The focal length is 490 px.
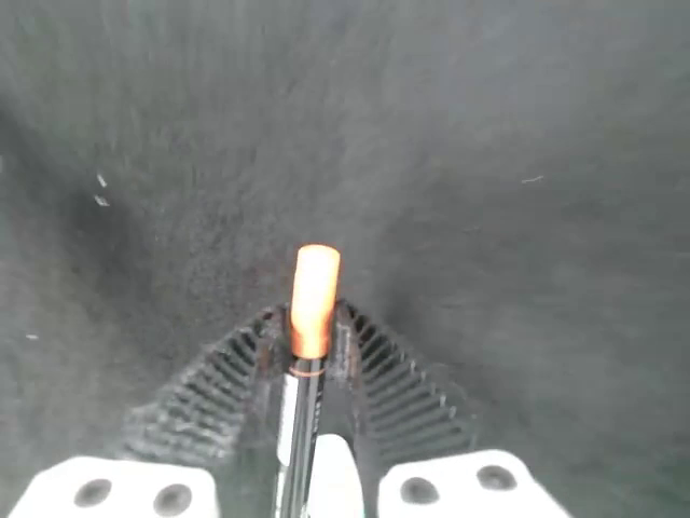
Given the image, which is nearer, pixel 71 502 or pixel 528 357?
pixel 71 502

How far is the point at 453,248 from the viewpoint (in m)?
0.154

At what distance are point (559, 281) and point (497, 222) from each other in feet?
0.087

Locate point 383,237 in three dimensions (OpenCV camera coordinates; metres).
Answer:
(0.014, -0.005, 0.156)

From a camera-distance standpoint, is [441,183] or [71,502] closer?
[71,502]

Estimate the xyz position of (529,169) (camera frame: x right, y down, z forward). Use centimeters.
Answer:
(5.6, -2.4, 14.4)

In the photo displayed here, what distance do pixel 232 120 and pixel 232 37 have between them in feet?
0.080

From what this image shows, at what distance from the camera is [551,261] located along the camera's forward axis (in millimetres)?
150

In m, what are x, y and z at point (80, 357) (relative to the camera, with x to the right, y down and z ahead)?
(-0.097, 0.040, 0.185)

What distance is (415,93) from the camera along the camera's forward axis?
0.143m

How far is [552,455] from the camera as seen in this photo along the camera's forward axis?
0.165m

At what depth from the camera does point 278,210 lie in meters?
0.158

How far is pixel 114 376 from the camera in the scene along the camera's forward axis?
0.185 m

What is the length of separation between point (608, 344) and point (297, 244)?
0.340ft

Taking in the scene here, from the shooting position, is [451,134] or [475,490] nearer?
[475,490]

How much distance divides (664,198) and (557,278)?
3.6cm

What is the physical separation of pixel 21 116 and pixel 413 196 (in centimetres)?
13.1

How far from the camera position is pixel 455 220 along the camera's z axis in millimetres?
151

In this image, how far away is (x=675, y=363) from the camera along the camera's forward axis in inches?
5.98

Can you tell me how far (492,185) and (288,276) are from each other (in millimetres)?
72

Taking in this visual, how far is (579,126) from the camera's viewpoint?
0.139 m
